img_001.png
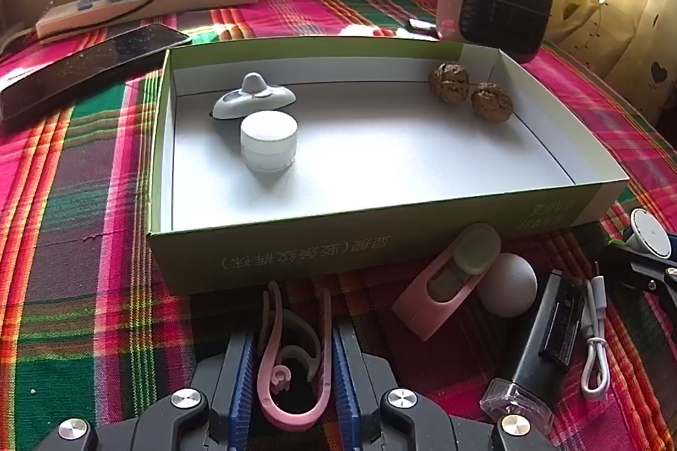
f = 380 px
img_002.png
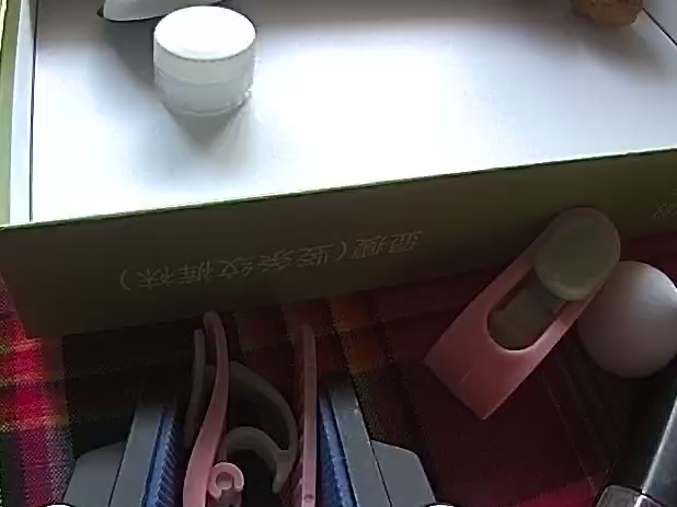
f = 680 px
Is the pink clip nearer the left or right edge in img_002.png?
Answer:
right
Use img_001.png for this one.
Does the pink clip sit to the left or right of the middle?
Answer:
right
